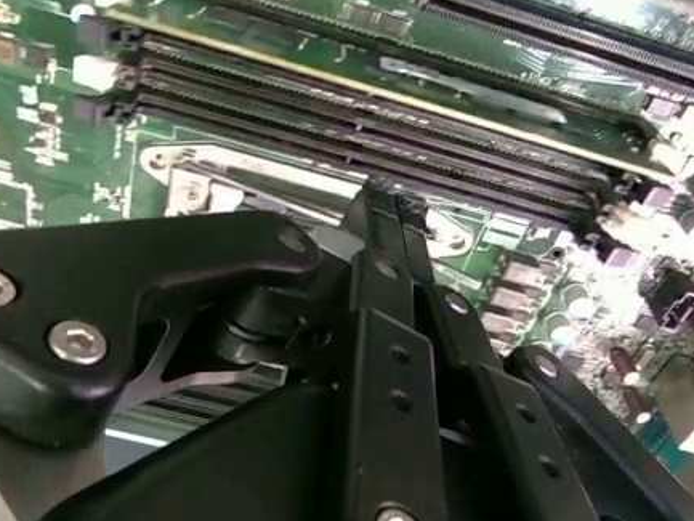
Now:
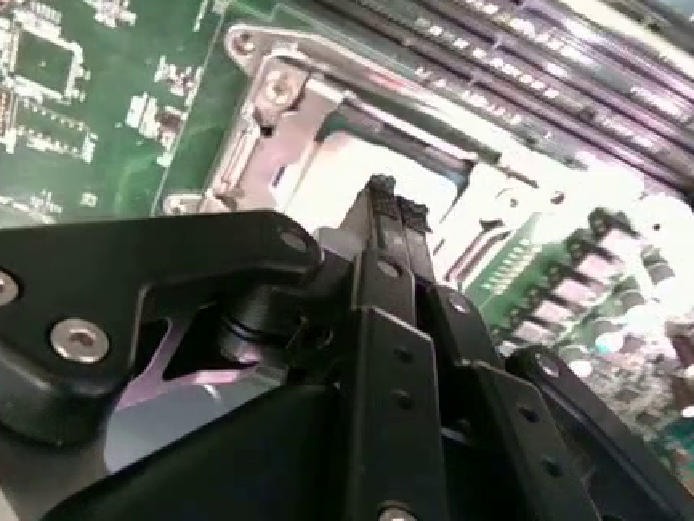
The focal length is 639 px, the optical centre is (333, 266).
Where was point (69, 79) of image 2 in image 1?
[27, 212]
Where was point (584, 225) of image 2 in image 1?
[488, 262]
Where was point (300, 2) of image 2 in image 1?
[190, 123]
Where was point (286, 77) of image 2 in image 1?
[194, 184]
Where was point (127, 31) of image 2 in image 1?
[63, 167]
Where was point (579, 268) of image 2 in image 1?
[494, 302]
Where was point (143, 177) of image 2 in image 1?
hidden
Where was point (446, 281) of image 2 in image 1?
hidden
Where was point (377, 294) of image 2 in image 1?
on the gripper
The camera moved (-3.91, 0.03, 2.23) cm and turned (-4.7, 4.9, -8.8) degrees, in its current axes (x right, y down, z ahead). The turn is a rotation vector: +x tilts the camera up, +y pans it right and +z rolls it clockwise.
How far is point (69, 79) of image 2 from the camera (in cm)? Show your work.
Match in image 1: (27, 212)
Lens distortion: small
Without the rotation = (27, 212) rotated by (4.7, -4.9, 8.8) degrees = (-31, 102)
Parallax in x = -31 − 69 = -100 px
Pixels from centre = -31 − 333 = -364 px
Depth = (focal length × move right − pixels from centre × move ahead) / parallax = (639 × (-3.91) − (-364) × 2.23) / (-100) = (-2498.49 − (-811.72)) / (-100) = -1686.77 / (-100) = 16.9 cm
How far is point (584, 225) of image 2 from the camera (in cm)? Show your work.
Match in image 1: (488, 262)
Lens distortion: small
Without the rotation = (488, 262) rotated by (4.7, -4.9, 8.8) degrees = (434, 229)
Parallax in x = 434 − 584 = -150 px
Pixels from centre = 434 − 333 = 101 px
Depth = (focal length × move right − pixels from centre × move ahead) / parallax = (639 × (-3.91) − 101 × 2.23) / (-150) = (-2498.49 − 225.23) / (-150) = -2723.72 / (-150) = 18.2 cm
